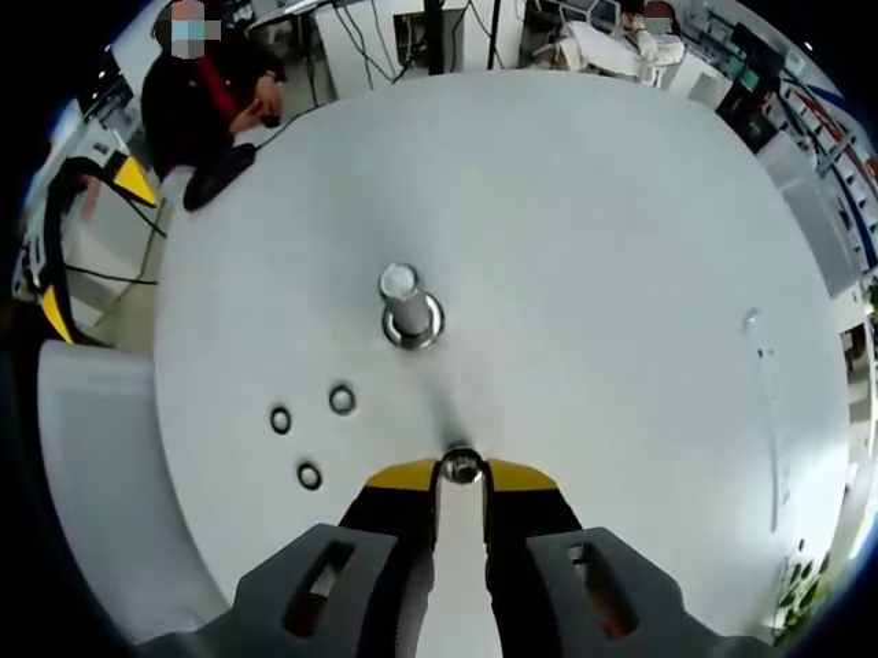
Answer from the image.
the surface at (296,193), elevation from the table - 0.0 centimeters
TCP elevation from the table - 3.6 centimeters
